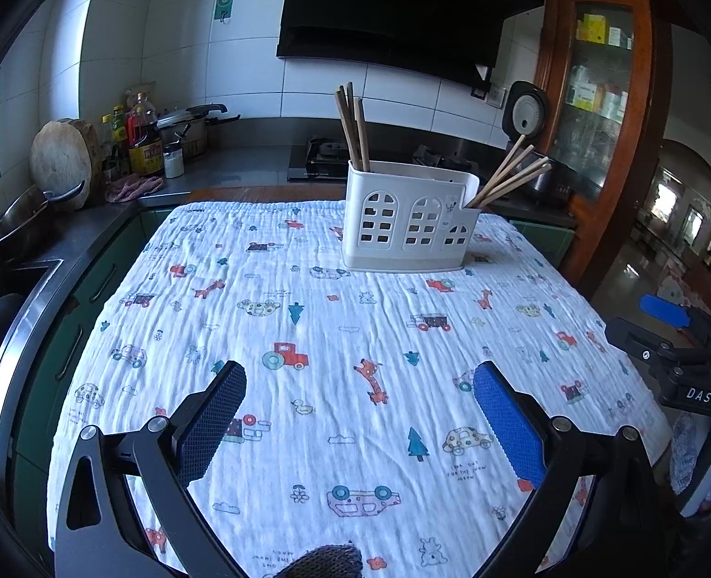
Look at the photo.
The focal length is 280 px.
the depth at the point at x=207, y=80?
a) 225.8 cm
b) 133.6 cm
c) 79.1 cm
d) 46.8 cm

c

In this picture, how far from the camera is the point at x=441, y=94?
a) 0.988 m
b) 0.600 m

a

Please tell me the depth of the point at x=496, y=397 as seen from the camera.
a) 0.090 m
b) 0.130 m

a

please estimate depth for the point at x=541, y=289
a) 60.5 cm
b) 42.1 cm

b

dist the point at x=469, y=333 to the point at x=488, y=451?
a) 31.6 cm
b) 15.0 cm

b

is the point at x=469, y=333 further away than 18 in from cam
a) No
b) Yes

a

